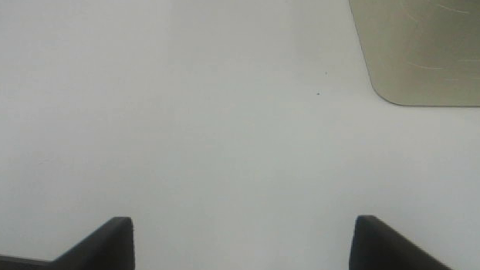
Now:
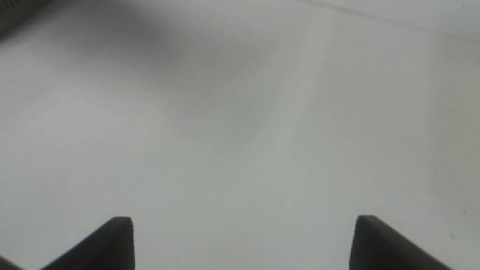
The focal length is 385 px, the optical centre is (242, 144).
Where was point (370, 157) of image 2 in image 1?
[239, 48]
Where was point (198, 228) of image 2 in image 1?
[78, 152]
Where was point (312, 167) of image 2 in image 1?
[185, 69]
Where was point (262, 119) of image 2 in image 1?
[125, 34]
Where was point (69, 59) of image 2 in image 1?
out of view
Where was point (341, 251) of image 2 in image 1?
[227, 136]
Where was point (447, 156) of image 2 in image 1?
[307, 33]
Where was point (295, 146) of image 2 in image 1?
[165, 52]
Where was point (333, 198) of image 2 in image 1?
[211, 92]
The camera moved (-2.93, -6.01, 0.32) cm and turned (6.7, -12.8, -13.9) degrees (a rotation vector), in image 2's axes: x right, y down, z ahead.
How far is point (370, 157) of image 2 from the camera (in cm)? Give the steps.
Same point in image 1: (239, 48)
Lens distortion: small
With the camera's turn undone = (239, 48) rotated by (-6.7, 12.8, 13.9) degrees = (343, 105)
Parallax in y = 105 - 157 = -52 px
Pixels from centre = 105 - 144 = -39 px
Depth = (focal length · move down - pixels from centre · move ahead) / parallax = (385 · (-6.01) - (-39) · 0.32) / (-52) = (-2313.85 - (-12.48)) / (-52) = -2301.37 / (-52) = 44.3 cm
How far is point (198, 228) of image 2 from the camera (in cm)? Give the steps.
Same point in image 1: (78, 152)
Lens distortion: small
With the camera's turn undone = (78, 152) rotated by (-6.7, 12.8, 13.9) degrees = (169, 168)
Parallax in y = 168 - 228 = -60 px
Pixels from centre = 168 - 144 = 24 px
Depth = (focal length · move down - pixels from centre · move ahead) / parallax = (385 · (-6.01) - 24 · 0.32) / (-60) = (-2313.85 - 7.68) / (-60) = -2321.53 / (-60) = 38.7 cm
